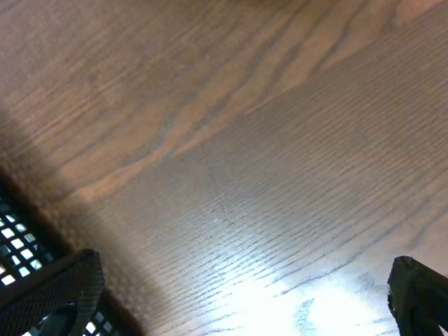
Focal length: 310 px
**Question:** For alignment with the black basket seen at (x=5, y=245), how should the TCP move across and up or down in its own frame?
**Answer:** left 20.2 cm, down 9.8 cm

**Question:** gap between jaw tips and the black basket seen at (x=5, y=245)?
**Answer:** 26.1 cm

